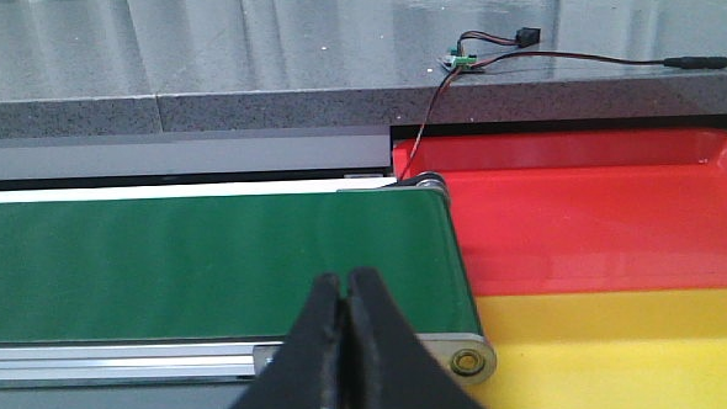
so is the yellow tray at x=614, y=377 left of the tool tip or what Answer: no
up or down in the picture so the gripper points at the yellow tray at x=614, y=377 Answer: down
Before grasping the red tray at x=590, y=212, does the gripper need to go left? Answer: no
